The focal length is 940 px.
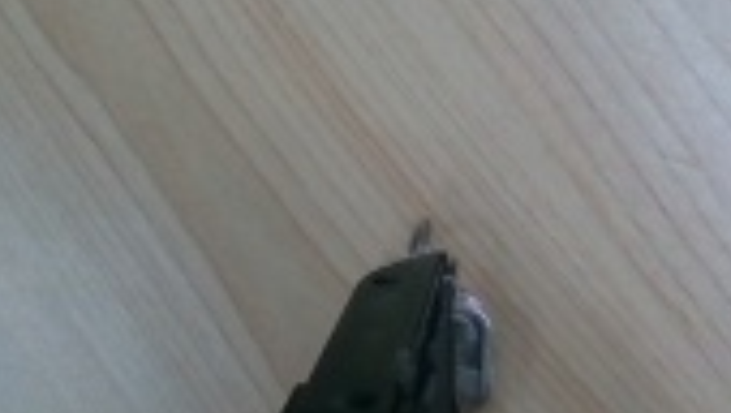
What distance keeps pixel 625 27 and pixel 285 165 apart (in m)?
0.07

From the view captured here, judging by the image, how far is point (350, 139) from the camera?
0.19 m

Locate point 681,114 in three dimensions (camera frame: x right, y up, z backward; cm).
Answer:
(6.0, 1.8, -17.1)

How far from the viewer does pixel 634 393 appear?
16.8cm

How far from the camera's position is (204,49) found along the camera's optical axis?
196 mm

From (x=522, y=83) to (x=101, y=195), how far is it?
8.6cm

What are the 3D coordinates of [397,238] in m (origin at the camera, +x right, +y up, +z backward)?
(0.007, -0.006, -0.182)

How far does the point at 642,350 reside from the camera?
0.17 metres

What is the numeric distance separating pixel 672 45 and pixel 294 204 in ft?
0.26

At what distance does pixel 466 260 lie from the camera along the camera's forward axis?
17.9cm

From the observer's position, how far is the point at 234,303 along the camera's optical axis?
189mm

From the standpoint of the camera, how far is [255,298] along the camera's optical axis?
0.617 ft

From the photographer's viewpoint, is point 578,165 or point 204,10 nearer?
point 578,165

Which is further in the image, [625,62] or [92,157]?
[92,157]

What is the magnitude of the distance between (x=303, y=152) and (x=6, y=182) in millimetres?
61

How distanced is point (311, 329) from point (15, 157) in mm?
70

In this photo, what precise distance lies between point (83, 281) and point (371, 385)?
13.1 centimetres

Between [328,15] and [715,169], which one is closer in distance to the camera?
[715,169]

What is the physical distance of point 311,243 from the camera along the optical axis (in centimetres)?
18.6

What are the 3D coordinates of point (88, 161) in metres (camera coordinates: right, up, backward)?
(-0.053, 0.009, -0.199)

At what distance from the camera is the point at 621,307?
17.0 centimetres
